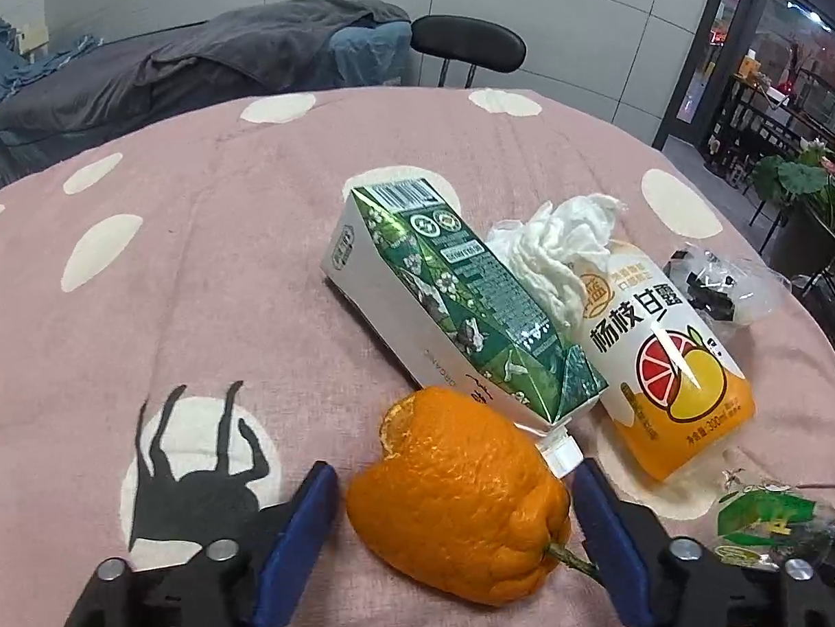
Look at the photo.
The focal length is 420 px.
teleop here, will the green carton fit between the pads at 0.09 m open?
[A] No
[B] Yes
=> B
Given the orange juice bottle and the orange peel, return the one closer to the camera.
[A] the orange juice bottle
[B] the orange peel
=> B
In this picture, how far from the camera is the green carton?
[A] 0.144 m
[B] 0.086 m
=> A
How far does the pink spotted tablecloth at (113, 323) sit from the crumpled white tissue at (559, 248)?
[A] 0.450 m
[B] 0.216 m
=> B
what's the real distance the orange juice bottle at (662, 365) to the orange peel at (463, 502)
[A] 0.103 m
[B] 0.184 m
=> A
